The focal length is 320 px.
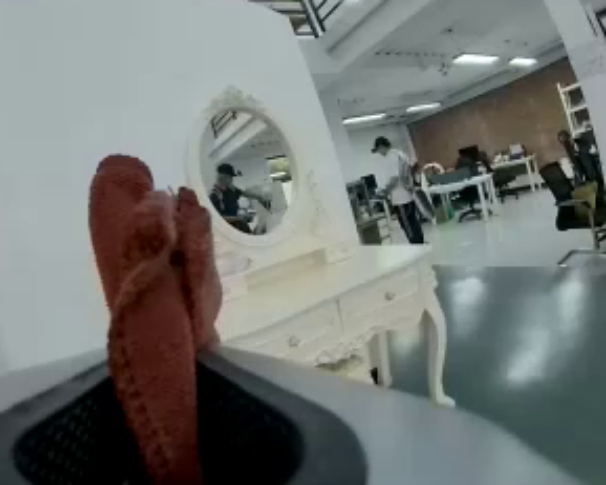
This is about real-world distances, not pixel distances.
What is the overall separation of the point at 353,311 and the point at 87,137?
3.682 feet

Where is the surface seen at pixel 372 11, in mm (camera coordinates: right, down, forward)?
(842, -2168, 2770)

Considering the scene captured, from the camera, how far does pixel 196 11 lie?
1.180m

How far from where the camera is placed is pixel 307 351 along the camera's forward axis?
3.309ft

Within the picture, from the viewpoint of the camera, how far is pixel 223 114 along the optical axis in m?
1.252

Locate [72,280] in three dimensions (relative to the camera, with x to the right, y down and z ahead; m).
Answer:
(-0.772, 0.166, 0.908)

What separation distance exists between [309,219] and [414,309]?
0.552 meters

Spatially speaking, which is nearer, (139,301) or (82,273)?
(139,301)

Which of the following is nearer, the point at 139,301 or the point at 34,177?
the point at 139,301

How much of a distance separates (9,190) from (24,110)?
317 mm

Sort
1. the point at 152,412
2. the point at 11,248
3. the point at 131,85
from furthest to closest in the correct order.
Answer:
1. the point at 131,85
2. the point at 11,248
3. the point at 152,412

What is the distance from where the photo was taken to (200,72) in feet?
3.888

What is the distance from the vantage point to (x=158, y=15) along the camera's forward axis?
107.3 cm

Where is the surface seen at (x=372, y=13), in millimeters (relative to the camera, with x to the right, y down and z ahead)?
(847, -2170, 2806)

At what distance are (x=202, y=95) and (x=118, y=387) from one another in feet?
4.405

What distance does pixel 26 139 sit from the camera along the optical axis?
786 millimetres

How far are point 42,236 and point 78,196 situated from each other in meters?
0.196

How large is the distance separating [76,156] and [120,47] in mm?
518

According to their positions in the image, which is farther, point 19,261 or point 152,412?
point 19,261

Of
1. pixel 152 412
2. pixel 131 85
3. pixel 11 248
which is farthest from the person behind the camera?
pixel 131 85

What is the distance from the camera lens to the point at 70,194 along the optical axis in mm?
897

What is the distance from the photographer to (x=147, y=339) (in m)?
0.076

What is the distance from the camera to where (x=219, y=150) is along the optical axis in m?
1.282
